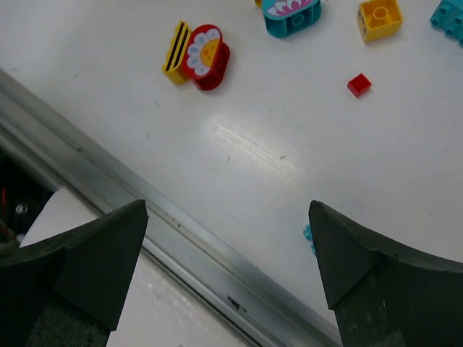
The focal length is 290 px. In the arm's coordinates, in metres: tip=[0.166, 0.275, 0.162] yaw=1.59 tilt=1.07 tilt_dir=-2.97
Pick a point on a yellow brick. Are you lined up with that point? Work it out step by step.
Yellow brick: pixel (378, 16)
Spot straight below the gripper: (272, 215)
Gap right in the picture ≈ 0.112 m
Gap up in the picture ≈ 0.195 m
Picture right, in the arm's axes = (cos(yaw), sin(yaw)) = (cos(1.59), sin(1.59)) = (-0.019, 1.000)
Picture up, in the arm's axes = (-sin(yaw), cos(yaw)) = (-1.000, -0.019)
Move = gap right × picture right + gap up × picture up = 0.112 × (-0.019, 1.000) + 0.195 × (-1.000, -0.019) = (-0.197, 0.108) m
New position = tip + move = (0.166, 0.275) + (-0.197, 0.108) = (-0.031, 0.383) m
Length of the move = √((-0.197)² + 0.108²) = 0.225 m
Lined up (within 0.02 m)? 0.225 ≥ 0.02, so no
